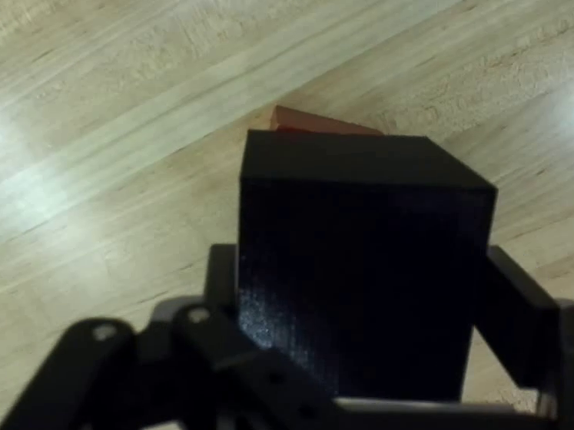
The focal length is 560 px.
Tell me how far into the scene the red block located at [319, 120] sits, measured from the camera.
Around 25.3 centimeters.
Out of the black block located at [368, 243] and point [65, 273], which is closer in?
The black block located at [368, 243].
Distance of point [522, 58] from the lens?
Around 25.2 centimeters.
